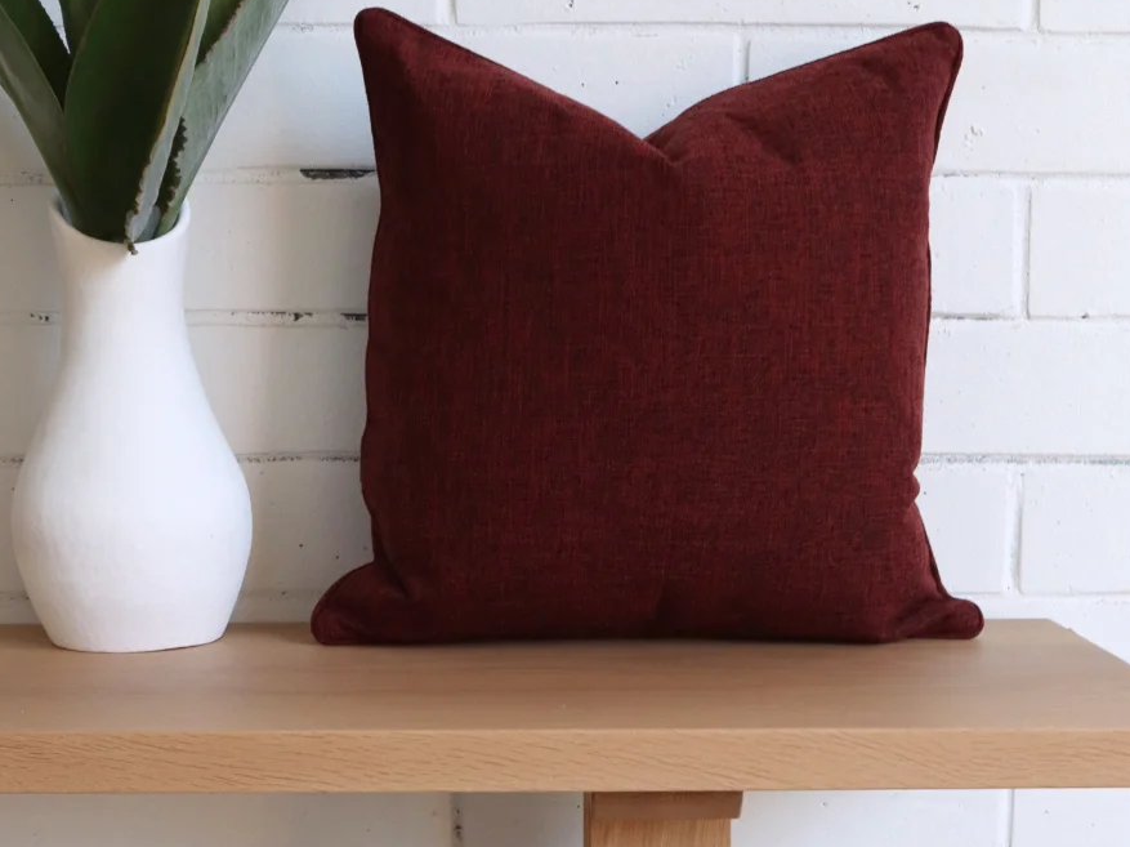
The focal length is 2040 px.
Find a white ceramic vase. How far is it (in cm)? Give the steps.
Position in the image: (129, 463)
Edges: (121, 246), (137, 649)
Span in the image = √((137 - 121)² + (649 - 246)²) = 403 px
Actual span ≈ 25.9 cm
Distance from the camera = focal length · actual span / span in the image = 2040 · 25.9 / 403 = 131.1 cm
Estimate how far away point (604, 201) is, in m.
1.280
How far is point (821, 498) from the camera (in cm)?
129.1
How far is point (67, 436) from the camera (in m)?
1.307
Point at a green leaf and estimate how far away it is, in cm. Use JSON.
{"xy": [255, 8], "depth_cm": 129.4}
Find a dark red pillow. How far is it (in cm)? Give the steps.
Position in the image: (648, 356)
Edges: (313, 629), (957, 62)
Span in the image = √((957 - 313)² + (629 - 62)²) = 858 px
Actual span ≈ 54.5 cm
Distance from the camera = focal length · actual span / span in the image = 2040 · 54.5 / 858 = 129.6 cm
